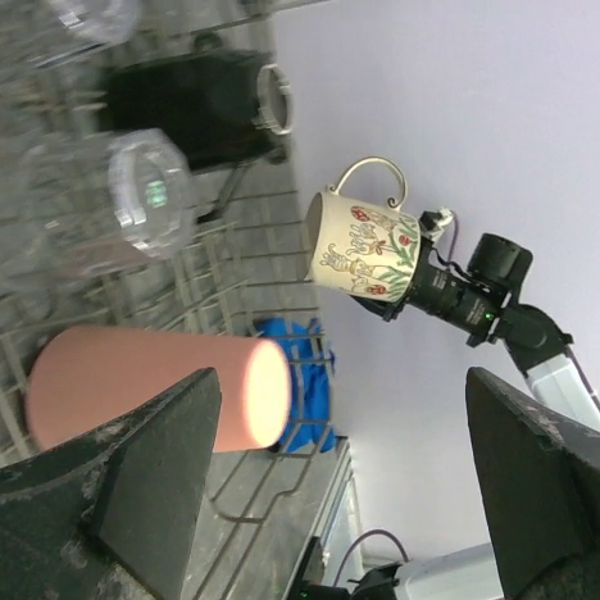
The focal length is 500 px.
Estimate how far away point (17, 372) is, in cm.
27.8
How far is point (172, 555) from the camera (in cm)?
10.7
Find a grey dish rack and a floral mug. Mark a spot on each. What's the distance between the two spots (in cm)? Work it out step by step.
Grey dish rack: pixel (239, 275), depth: about 54.8 cm
Floral mug: pixel (367, 244), depth: about 51.1 cm
Offset across the image: about 14.2 cm
Depth offset = 54.8 - 51.1 = 3.7 cm
Distance = sqrt(offset across the image^2 + depth offset^2) = sqrt(14.2^2 + 3.7^2) = 14.7 cm
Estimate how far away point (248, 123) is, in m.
0.331
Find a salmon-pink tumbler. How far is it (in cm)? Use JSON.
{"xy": [92, 375], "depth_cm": 27.2}
